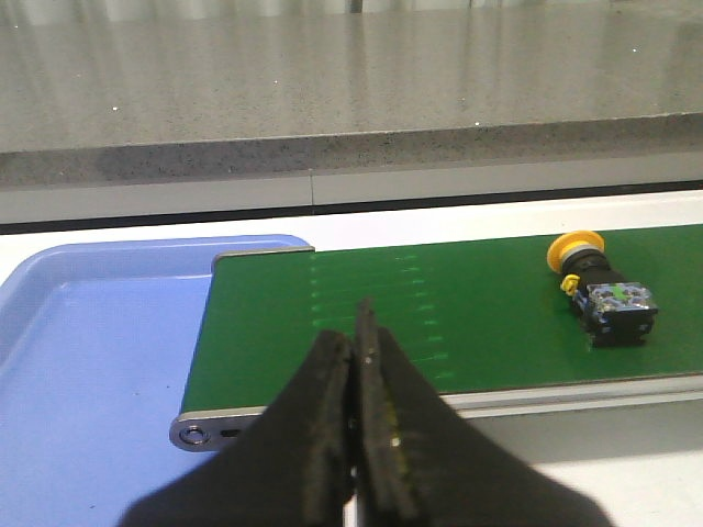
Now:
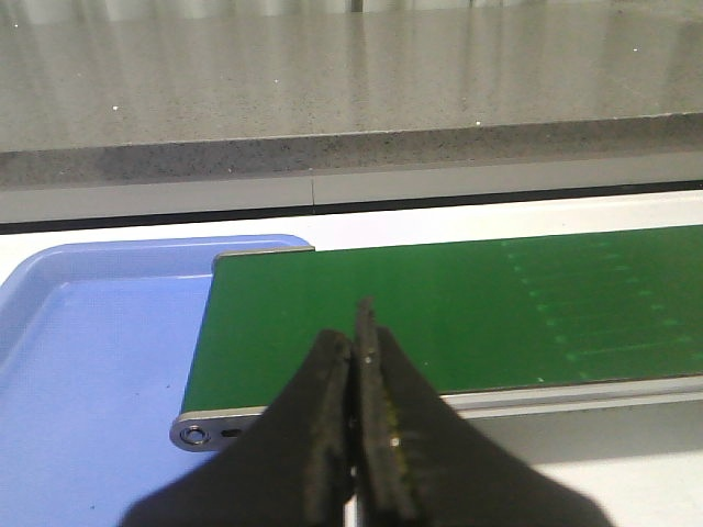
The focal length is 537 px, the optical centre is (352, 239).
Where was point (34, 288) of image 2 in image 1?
[34, 288]
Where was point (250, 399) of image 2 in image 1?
[250, 399]
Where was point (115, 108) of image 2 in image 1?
[115, 108]
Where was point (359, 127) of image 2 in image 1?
[359, 128]
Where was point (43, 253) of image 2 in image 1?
[43, 253]
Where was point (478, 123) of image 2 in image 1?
[477, 123]
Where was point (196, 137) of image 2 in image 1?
[195, 138]
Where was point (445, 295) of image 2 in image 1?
[444, 295]
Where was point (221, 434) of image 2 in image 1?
[220, 434]
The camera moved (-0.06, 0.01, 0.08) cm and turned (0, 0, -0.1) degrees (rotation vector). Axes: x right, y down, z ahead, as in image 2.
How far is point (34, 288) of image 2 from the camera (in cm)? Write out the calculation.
Same point in image 1: (34, 288)
Lens distortion: small
With the camera's turn undone = (34, 288) rotated by (0, 0, 0.1) degrees = (34, 287)
Shift in y = 287 − 288 = -1 px, too small to triangulate
Depth ≈ 46.9 cm
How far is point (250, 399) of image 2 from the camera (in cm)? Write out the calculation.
Same point in image 1: (250, 399)
Lens distortion: small
With the camera's turn undone = (250, 399) rotated by (0, 0, 0.1) degrees = (250, 399)
Shift in x = 250 − 250 = 0 px, too small to triangulate
Depth ≈ 30.0 cm
